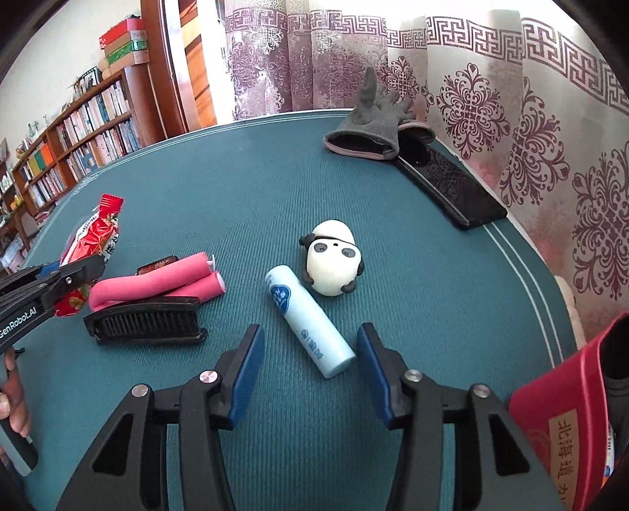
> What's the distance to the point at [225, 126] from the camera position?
Approximately 0.375 m.
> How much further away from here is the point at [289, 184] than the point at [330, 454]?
Approximately 0.135 m.
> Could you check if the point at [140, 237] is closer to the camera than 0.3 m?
Yes.
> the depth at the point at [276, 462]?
Approximately 0.086 m.
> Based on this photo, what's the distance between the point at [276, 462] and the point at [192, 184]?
Approximately 0.277 m.
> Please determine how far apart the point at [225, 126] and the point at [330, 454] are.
Approximately 0.485 m.
